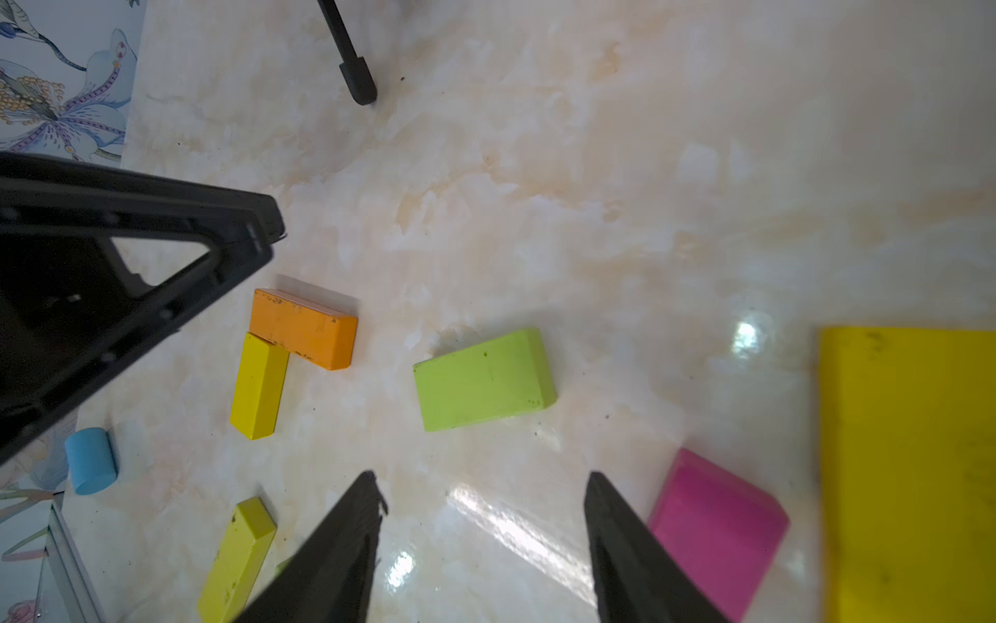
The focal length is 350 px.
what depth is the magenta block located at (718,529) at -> 10.5 centimetres
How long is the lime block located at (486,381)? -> 6.2 centimetres
